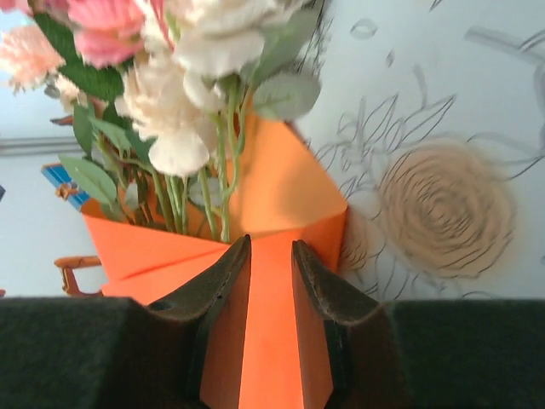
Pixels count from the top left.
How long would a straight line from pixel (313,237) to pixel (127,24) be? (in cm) 11.7
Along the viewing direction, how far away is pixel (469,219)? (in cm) 8.8
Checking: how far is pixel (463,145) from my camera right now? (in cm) 8.6
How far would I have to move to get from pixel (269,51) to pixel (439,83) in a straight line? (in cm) 6.2
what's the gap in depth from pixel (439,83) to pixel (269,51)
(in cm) 3.4
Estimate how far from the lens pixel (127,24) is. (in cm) 13.7
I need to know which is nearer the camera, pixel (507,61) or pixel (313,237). pixel (507,61)
